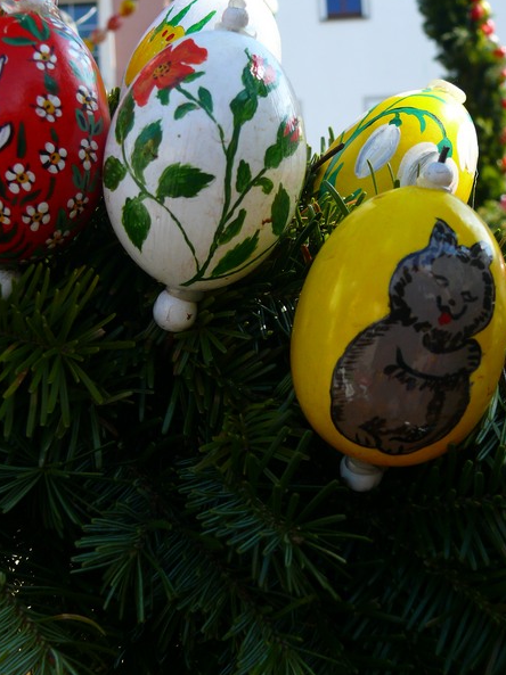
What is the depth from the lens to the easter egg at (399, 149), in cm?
31.8
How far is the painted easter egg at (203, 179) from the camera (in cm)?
23.4
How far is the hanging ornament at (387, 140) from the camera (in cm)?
31.8
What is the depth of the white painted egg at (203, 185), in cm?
23.4
